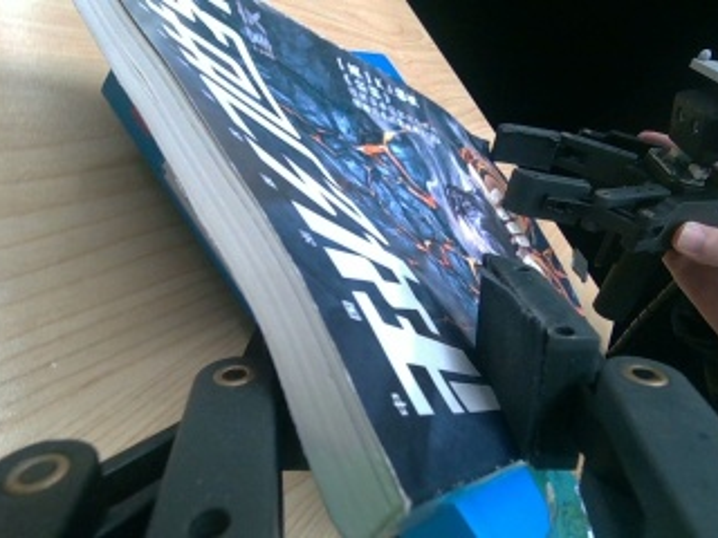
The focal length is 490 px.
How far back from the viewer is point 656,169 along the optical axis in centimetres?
27.7

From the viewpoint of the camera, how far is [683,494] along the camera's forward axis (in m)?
0.050

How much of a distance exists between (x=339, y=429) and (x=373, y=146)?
0.485ft

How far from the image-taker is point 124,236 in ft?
0.536

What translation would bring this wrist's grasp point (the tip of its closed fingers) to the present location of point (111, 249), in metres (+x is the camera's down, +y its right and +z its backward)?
(-0.014, -0.090, -0.044)

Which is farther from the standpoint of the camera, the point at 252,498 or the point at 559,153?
the point at 559,153

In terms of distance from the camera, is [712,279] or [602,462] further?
[712,279]

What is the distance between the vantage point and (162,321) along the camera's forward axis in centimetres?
15.9

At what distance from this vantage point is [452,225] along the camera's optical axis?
0.687ft

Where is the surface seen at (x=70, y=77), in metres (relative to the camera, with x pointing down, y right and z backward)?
(-0.070, -0.106, -0.177)

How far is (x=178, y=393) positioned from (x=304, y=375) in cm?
9.5

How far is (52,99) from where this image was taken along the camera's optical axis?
0.549 feet

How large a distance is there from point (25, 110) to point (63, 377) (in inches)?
3.58

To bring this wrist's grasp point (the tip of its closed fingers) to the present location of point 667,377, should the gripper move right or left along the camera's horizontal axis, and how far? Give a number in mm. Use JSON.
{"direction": "right", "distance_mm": 35}

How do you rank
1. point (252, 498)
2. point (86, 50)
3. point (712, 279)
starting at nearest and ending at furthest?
point (252, 498), point (86, 50), point (712, 279)

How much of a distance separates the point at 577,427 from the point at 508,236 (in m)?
0.185

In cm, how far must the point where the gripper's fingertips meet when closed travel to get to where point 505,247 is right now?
14.5

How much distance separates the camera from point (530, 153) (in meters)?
0.310

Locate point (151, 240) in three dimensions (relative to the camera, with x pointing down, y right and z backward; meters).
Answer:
(-0.010, -0.073, -0.170)

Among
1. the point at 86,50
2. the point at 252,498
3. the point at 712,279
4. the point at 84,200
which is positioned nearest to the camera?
the point at 252,498

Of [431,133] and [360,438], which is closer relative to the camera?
[360,438]

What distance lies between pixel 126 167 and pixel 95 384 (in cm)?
8.1

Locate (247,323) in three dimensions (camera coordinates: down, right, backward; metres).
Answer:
(0.020, -0.041, -0.180)

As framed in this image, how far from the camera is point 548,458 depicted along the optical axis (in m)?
0.081

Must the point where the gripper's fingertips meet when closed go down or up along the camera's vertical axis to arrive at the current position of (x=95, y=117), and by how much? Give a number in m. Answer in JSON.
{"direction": "up", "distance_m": 0.063}

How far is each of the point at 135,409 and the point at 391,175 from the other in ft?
0.402

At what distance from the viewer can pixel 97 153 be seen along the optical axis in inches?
6.71
